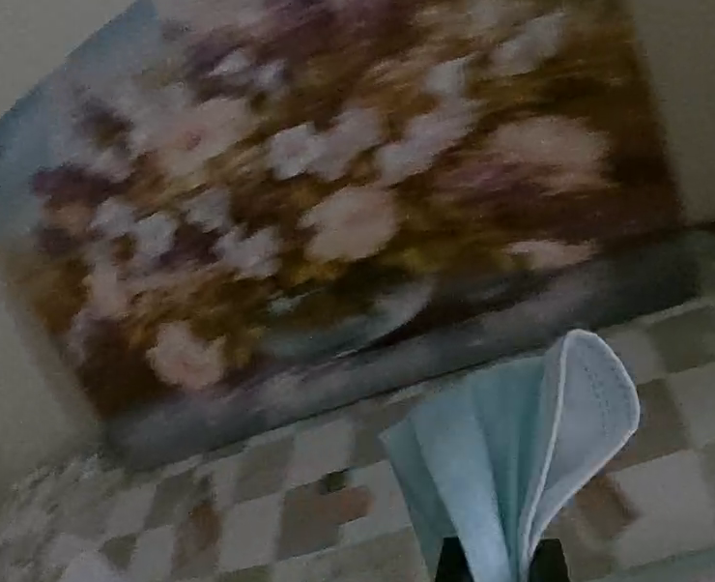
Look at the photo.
Question: How far would I have to move to get from the spot at pixel x=57, y=442 to the spot at pixel x=708, y=524 in a straight line? Answer in millimetres. Digits only.
Answer: 810

Question: please estimate depth for the spot at pixel x=290, y=306
Answer in millimetres. Digits only.
Answer: 502

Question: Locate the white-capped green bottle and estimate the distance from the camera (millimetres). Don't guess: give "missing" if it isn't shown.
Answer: missing

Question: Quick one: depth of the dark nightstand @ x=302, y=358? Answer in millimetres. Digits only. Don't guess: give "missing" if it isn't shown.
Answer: missing

